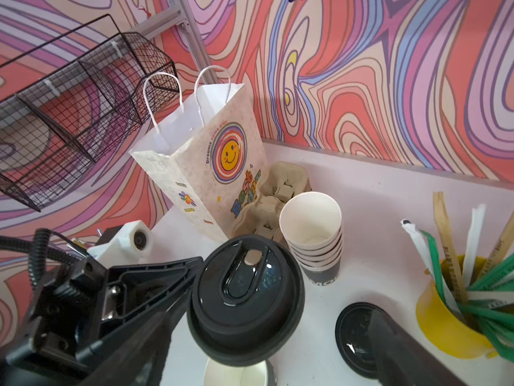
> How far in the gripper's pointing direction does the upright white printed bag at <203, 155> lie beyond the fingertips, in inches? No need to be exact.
About 12 in.
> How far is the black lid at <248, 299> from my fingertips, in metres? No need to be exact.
About 0.06 m.
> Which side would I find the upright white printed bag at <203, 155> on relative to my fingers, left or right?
Left.
